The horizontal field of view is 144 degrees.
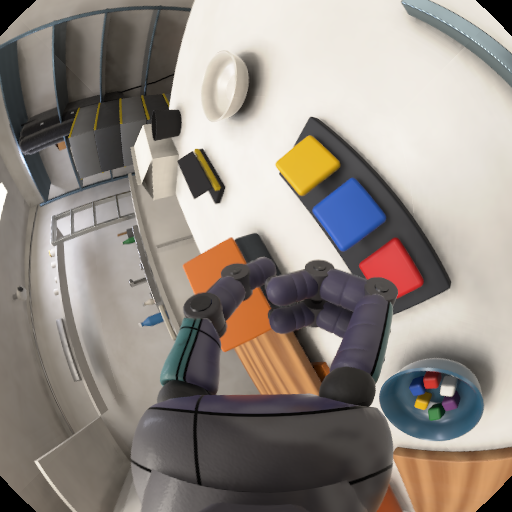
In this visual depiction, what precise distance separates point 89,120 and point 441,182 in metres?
2.055

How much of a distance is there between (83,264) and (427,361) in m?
3.003

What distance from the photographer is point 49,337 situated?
138.3 centimetres

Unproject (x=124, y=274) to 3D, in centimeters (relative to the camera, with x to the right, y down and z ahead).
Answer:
(-162.6, 22.9, 214.4)

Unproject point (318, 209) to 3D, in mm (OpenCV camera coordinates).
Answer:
(47, -35, 145)

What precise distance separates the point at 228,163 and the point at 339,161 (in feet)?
0.699

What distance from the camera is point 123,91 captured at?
1.483 m

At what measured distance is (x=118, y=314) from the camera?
1915 mm

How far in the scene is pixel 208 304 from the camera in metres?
0.065

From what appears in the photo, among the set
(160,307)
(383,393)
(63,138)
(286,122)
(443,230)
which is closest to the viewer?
(443,230)

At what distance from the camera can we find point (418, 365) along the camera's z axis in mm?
107

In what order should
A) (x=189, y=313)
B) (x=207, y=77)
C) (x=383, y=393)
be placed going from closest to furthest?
(x=189, y=313), (x=383, y=393), (x=207, y=77)

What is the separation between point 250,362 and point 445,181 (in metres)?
0.468

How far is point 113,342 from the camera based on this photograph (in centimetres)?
175.1

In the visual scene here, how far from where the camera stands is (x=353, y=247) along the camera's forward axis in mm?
160

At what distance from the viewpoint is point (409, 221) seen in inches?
4.40

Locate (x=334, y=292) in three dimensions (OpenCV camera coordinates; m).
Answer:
(0.025, 0.012, 0.061)

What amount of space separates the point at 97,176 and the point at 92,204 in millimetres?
1388

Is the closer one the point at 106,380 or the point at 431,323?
the point at 431,323

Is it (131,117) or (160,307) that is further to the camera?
(131,117)

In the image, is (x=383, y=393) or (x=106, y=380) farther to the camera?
(x=106, y=380)

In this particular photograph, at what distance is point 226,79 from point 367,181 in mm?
258

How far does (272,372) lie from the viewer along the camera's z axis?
0.336m
